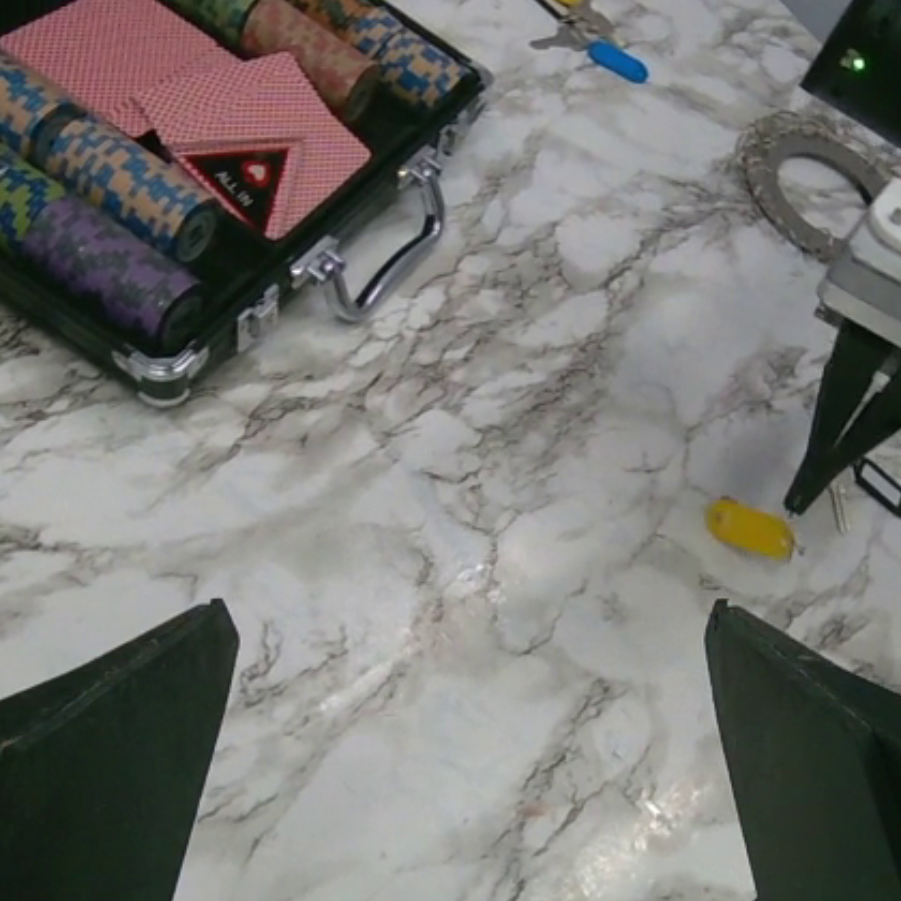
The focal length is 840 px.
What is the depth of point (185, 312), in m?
0.365
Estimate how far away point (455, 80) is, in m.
0.475
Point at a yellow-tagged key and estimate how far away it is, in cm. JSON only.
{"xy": [739, 524], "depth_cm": 44.6}
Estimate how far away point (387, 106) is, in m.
0.483
